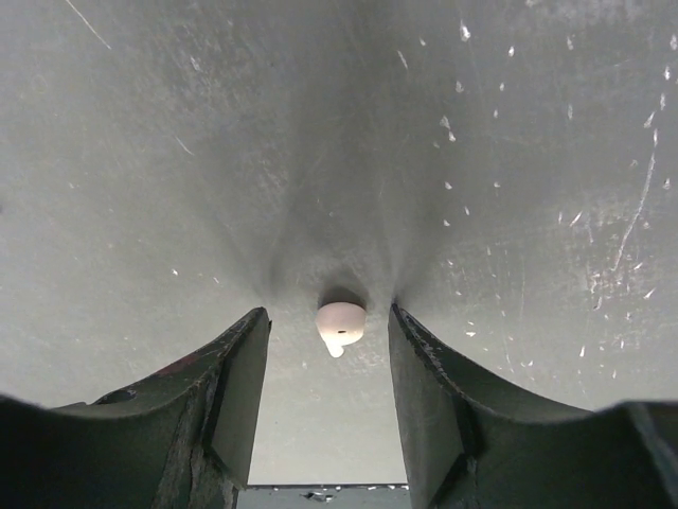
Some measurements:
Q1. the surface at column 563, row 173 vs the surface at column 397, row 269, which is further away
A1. surface at column 397, row 269

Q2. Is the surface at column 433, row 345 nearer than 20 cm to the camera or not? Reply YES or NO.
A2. YES.

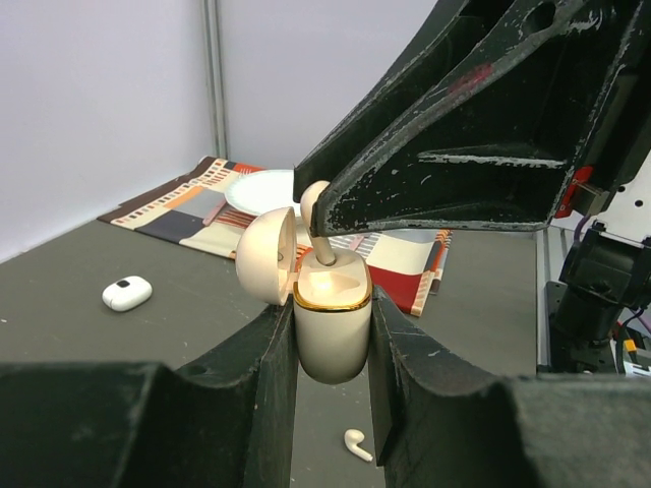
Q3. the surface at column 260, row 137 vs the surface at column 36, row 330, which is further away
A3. surface at column 260, row 137

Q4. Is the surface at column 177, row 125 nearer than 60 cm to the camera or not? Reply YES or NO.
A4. NO.

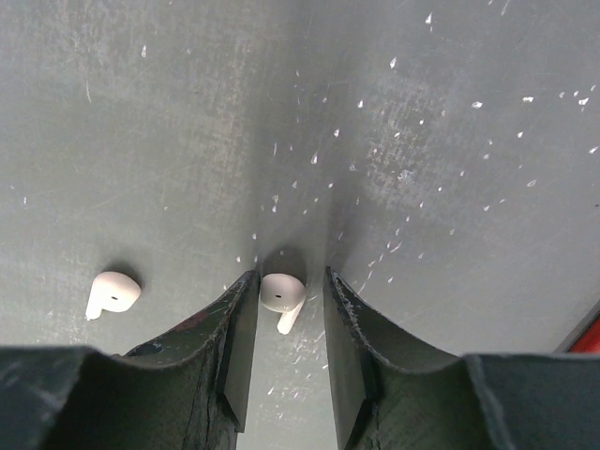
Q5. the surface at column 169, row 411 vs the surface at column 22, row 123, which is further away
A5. surface at column 22, row 123

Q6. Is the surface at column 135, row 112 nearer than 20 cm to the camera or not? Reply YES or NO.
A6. YES.

